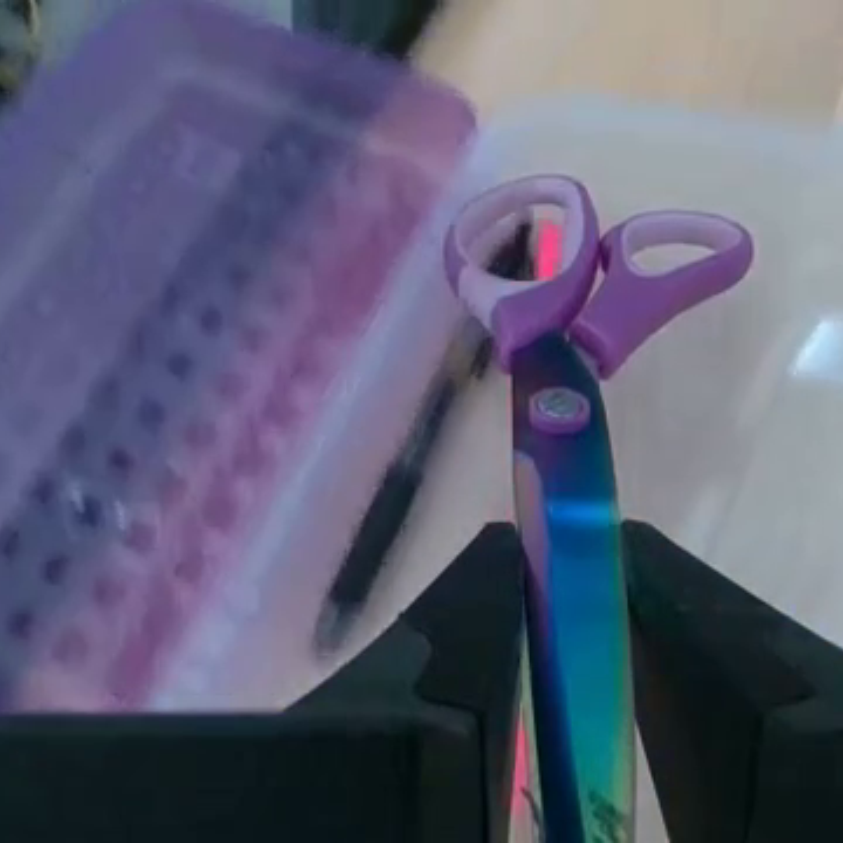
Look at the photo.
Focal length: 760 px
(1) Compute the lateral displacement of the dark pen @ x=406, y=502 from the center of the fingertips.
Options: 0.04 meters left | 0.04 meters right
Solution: 0.04 meters left
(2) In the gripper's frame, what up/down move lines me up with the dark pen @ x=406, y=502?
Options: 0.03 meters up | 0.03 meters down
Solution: 0.03 meters down
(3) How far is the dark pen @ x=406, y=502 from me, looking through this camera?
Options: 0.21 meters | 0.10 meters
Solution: 0.21 meters
